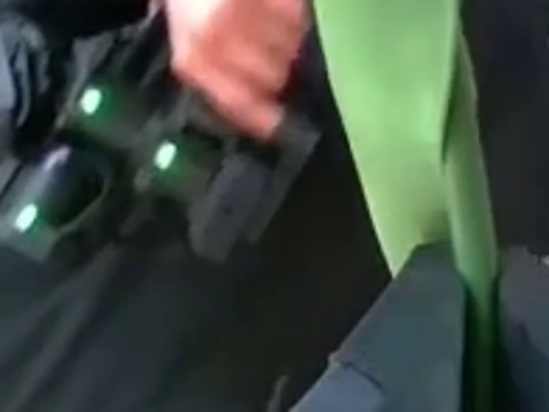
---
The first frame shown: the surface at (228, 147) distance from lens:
56 cm
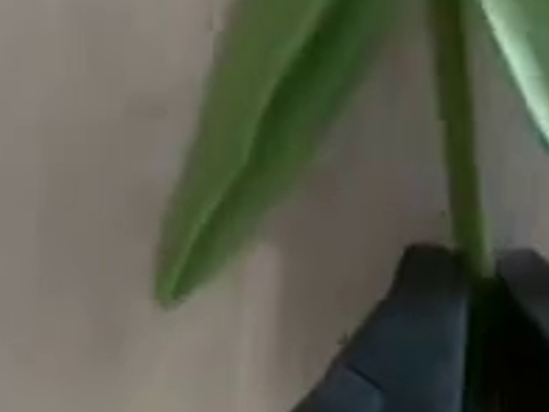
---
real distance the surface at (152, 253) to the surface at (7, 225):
2 cm
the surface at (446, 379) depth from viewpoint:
7 cm
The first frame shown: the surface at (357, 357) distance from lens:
8 cm
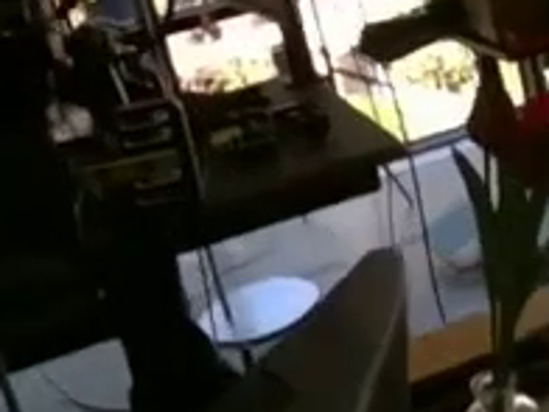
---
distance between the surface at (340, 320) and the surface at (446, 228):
330 cm
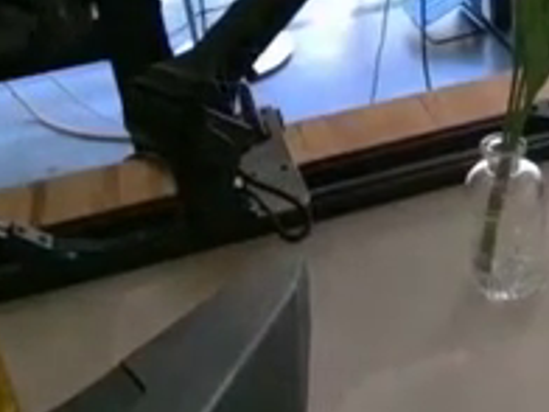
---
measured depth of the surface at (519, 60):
61 cm
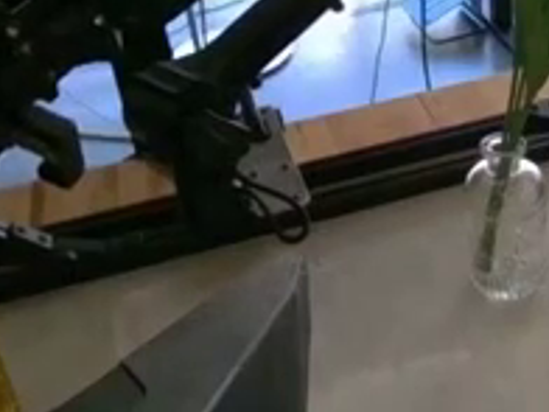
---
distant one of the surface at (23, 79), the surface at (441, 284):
the surface at (441, 284)
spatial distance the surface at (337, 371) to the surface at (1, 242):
30 cm
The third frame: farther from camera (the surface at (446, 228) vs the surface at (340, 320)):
the surface at (446, 228)
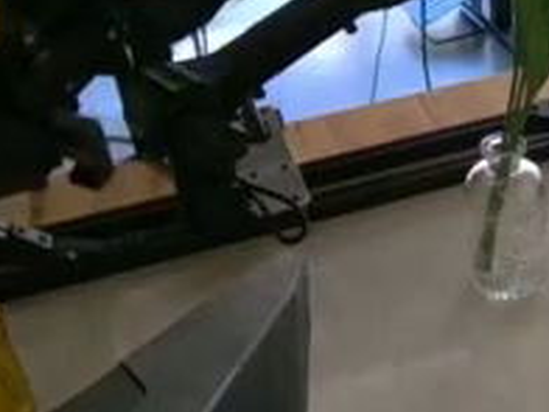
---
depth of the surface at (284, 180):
85 cm
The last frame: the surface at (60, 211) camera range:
90 cm
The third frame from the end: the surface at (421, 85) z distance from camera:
273 cm
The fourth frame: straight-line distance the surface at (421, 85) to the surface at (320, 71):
35 cm
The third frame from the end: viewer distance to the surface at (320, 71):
289 cm
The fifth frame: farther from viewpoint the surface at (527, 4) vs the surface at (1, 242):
the surface at (1, 242)
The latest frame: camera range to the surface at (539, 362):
65 cm
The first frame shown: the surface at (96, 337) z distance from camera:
68 cm
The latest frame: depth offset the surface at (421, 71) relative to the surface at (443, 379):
213 cm
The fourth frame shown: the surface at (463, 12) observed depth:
305 cm
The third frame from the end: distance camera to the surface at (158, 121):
76 cm
